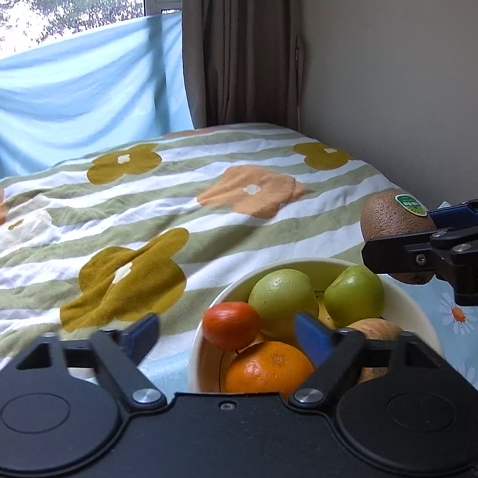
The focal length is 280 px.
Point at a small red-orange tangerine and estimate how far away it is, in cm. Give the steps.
Position in the image: (231, 325)
Edges: (202, 326), (260, 326)
Size in pixels = 260 - 202 = 58 px
Physical size ~ 3.9 cm
Depth = focal length * physical size / size in pixels = 280 * 3.9 / 58 = 18.8 cm
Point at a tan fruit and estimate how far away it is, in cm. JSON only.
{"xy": [375, 329], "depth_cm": 14.2}
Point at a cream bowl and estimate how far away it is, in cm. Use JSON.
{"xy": [416, 305], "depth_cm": 19.4}
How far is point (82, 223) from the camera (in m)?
0.649
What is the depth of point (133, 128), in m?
1.207
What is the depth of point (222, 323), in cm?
17.3
